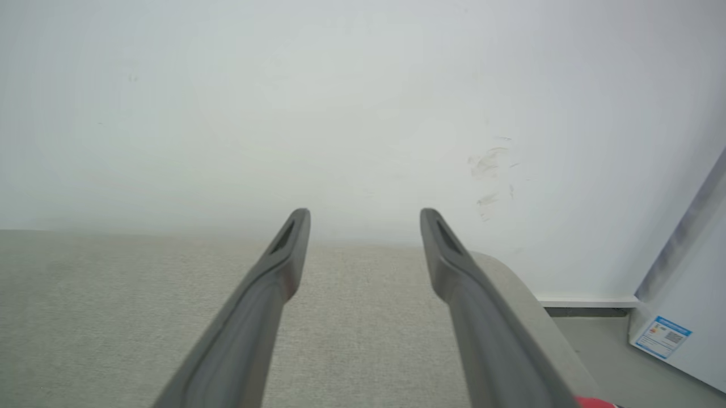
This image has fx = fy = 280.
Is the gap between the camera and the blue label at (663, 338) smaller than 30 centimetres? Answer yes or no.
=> No
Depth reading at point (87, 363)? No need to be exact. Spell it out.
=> Twenty-six centimetres
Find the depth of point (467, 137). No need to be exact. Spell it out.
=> Fifty-seven centimetres
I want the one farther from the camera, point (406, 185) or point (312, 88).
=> Point (406, 185)
